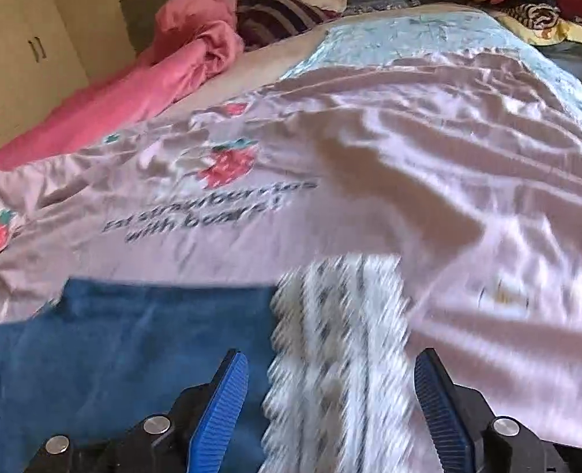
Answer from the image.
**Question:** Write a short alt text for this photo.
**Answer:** Gripper above blue and pink fabrics on a bed

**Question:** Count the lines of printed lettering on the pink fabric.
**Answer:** There are two lines of lettering.

**Question:** is pixel (x=420, y=428) behind the crumpled pink blanket at pixel (x=190, y=53) depth-wise
**Answer:** No

**Question:** The crumpled pink blanket at pixel (x=190, y=53) to pixel (x=386, y=159), how far? In mm, please.
**Answer:** 975 millimeters

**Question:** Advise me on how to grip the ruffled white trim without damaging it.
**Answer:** Pinch it gently together with the fabric beneath and avoid tugging on the ruffles, which could snag or tear.

